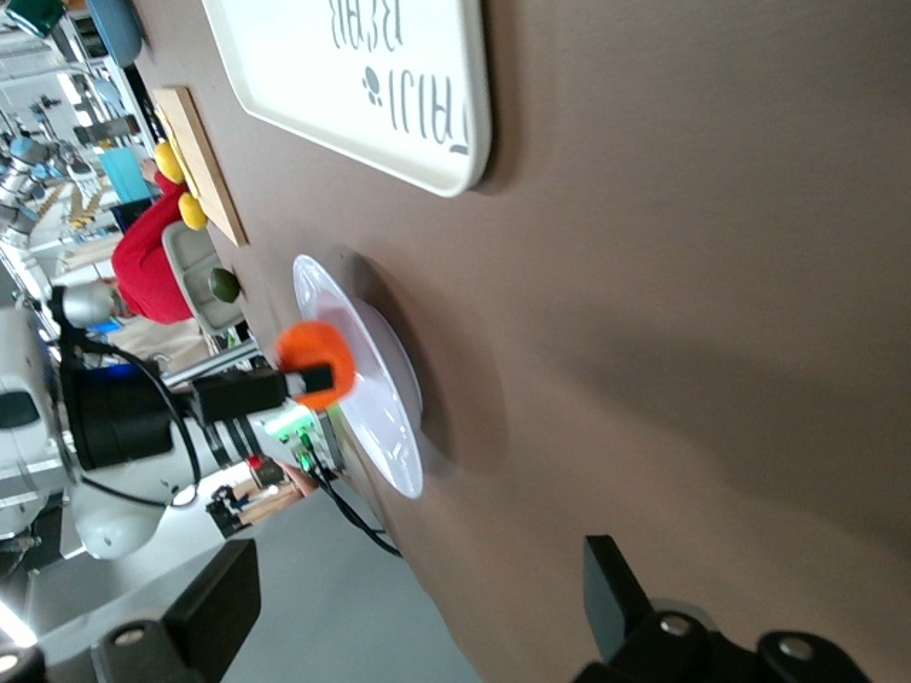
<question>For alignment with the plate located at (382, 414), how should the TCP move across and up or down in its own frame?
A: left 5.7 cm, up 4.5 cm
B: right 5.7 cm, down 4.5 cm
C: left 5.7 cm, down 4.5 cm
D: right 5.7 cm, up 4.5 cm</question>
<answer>C: left 5.7 cm, down 4.5 cm</answer>
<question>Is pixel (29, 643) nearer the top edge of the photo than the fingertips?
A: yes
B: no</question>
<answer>B: no</answer>
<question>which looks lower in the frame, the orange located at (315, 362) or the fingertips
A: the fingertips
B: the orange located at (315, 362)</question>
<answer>A: the fingertips</answer>
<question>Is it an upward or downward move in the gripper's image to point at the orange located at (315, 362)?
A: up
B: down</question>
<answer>A: up</answer>
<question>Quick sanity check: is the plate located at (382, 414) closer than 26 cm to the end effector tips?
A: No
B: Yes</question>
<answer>A: No</answer>
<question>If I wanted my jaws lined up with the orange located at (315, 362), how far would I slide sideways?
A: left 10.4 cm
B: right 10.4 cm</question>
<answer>A: left 10.4 cm</answer>
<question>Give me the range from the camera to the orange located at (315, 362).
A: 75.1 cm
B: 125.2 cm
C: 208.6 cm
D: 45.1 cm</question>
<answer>D: 45.1 cm</answer>
